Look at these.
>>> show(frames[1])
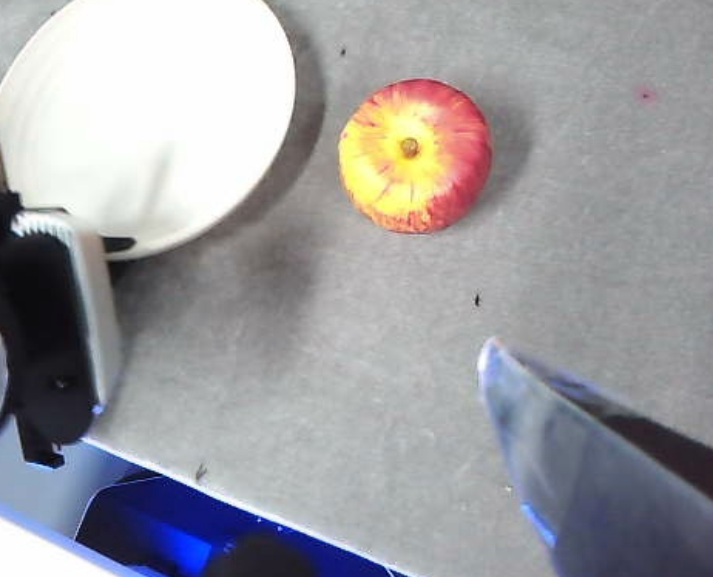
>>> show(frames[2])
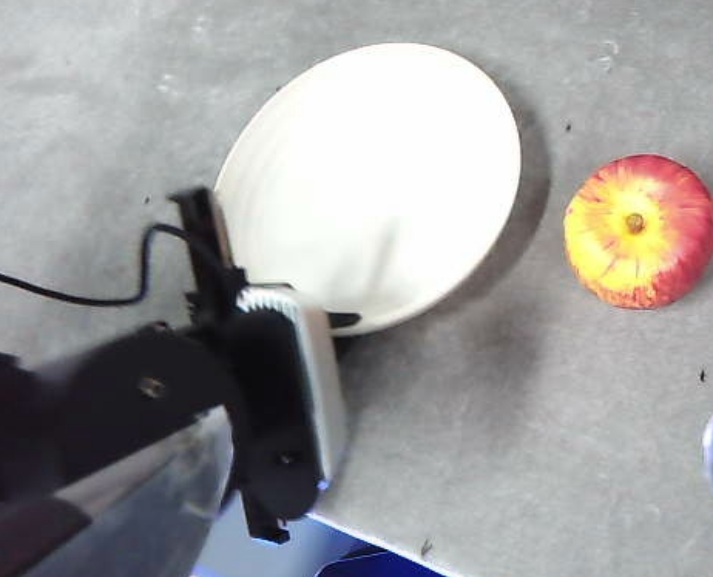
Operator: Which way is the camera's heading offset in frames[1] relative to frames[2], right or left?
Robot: right
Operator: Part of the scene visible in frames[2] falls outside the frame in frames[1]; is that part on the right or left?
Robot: left
